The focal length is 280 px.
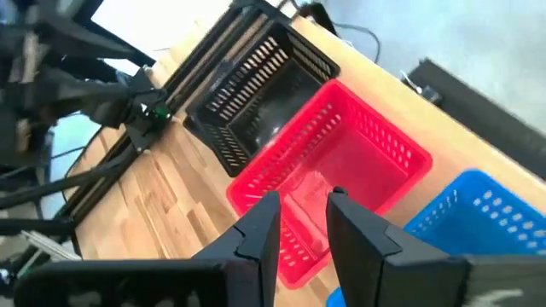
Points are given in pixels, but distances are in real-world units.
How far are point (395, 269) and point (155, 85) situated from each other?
2.530 feet

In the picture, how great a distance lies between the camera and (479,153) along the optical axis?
0.243m

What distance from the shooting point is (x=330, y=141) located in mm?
299

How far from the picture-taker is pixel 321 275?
0.419 m

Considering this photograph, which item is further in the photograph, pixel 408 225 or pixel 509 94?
pixel 509 94

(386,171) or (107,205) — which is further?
(107,205)

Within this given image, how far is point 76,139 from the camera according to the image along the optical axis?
2.667 ft

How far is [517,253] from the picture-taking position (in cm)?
20.9

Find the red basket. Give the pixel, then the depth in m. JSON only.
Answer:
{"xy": [341, 171], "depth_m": 0.288}

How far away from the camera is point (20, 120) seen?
0.237 m

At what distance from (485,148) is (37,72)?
0.405m

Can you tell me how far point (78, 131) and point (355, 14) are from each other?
1.403m

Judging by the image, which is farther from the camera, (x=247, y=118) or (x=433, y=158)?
(x=247, y=118)

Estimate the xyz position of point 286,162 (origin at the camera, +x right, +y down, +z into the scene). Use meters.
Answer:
(0.009, 0.009, 0.296)

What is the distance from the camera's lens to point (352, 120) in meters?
0.286

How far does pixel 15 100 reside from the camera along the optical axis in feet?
0.755

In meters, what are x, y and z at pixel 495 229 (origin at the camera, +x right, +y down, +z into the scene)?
(0.173, 0.060, 0.218)

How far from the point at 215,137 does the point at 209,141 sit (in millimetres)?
13
